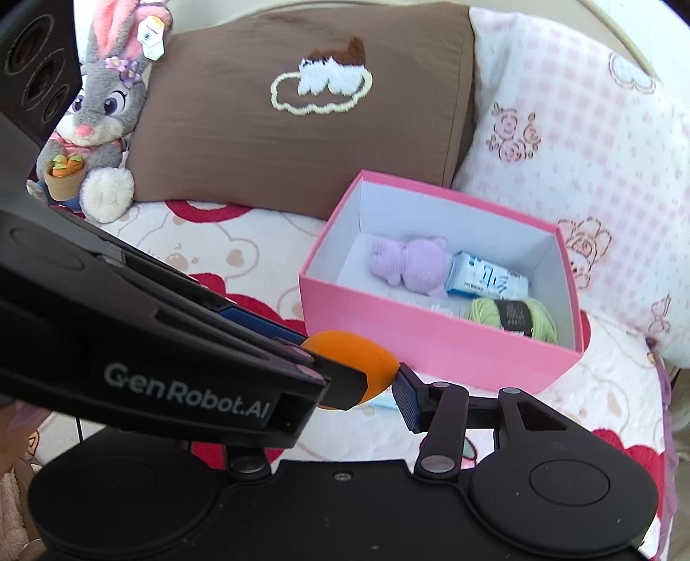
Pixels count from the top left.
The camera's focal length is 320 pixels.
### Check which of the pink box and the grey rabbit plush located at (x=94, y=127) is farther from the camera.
grey rabbit plush

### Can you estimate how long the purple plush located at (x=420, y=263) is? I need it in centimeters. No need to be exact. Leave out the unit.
10

